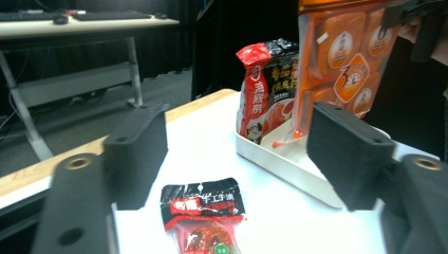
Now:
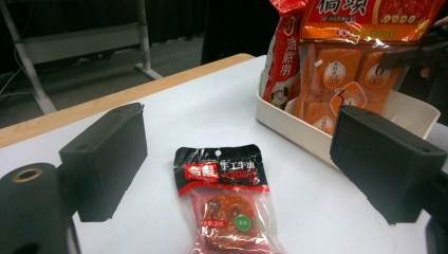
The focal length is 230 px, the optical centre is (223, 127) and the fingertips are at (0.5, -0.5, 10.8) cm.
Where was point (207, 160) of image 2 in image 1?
[191, 195]
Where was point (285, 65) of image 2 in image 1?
[256, 104]
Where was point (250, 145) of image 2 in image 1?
[229, 178]
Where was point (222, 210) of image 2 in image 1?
[203, 240]
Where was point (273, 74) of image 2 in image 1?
[246, 113]
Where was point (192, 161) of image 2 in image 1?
[177, 196]
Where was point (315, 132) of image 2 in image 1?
[286, 163]
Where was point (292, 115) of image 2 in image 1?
[266, 149]
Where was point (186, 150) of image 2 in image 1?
[171, 187]
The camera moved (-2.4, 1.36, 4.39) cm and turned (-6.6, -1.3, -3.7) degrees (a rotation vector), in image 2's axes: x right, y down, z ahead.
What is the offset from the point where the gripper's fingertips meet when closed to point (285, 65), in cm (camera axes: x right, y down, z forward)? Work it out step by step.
In image 1: (256, 104)
Lens distortion: small
Without the rotation = (256, 104) rotated by (6.6, 1.3, 3.7) degrees = (264, 79)
Disparity in x = 264 - 285 = -21 px
Pixels from centre = 264 - 223 = 41 px
Depth = (focal length · move right - pixels from centre · move ahead) / disparity = (230 · (-2.4) - 41 · 4.39) / (-21) = (-552 - 179.99) / (-21) = -731.99 / (-21) = 34.9 cm
Right of the camera = (x - centre x) · depth / focal length = (285 - 223) · 34.9 / 230 = 9.4 cm
Down from the camera = (y - centre y) · depth / focal length = (65 - 127) · 34.9 / 230 = -9.4 cm
From the fingertips = (right, down, depth) - fingertips = (9.4, -9.4, 34.9) - (0.5, -0.5, 10.8) = (8.9, -8.9, 24.1) cm
Would the fingertips close on that exact spot? no
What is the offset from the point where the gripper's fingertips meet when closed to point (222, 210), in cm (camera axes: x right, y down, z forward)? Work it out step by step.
In image 1: (203, 240)
Lens distortion: small
Without the rotation = (203, 240) rotated by (6.6, 1.3, 3.7) degrees = (203, 207)
Disparity in x = 203 - 222 = -19 px
Pixels from centre = 203 - 223 = -20 px
Depth = (focal length · move right - pixels from centre · move ahead) / disparity = (230 · (-2.4) - (-20) · 4.39) / (-19) = (-552 - (-87.8)) / (-19) = -464.2 / (-19) = 24.4 cm
Right of the camera = (x - centre x) · depth / focal length = (222 - 223) · 24.4 / 230 = -0.1 cm
Down from the camera = (y - centre y) · depth / focal length = (210 - 127) · 24.4 / 230 = 8.8 cm
From the fingertips = (right, down, depth) - fingertips = (-0.1, 8.8, 24.4) - (0.5, -0.5, 10.8) = (-0.6, 9.3, 13.6) cm
Would the fingertips close on that exact spot? no
